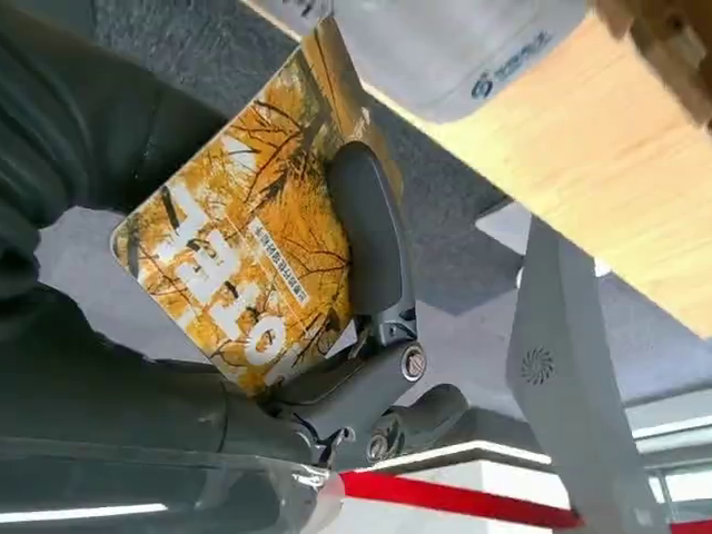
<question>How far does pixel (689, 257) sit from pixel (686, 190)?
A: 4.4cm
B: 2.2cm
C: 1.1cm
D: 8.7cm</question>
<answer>D</answer>
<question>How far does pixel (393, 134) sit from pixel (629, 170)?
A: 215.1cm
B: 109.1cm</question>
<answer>B</answer>
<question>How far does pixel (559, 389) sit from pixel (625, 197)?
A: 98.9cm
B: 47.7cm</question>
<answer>A</answer>
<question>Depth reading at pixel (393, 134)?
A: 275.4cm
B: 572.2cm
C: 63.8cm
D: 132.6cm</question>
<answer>D</answer>
